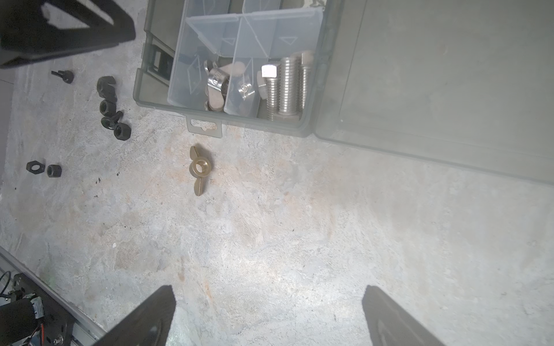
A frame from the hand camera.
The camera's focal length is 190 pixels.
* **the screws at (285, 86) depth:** 163mm
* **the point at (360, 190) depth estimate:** 178mm
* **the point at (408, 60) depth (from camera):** 165mm
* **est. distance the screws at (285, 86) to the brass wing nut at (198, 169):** 142mm
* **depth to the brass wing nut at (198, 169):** 242mm
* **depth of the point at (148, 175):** 281mm
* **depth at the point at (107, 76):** 304mm
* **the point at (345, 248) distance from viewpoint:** 182mm
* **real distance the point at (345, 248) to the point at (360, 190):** 52mm
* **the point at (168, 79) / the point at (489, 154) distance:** 322mm
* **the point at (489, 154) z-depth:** 145mm
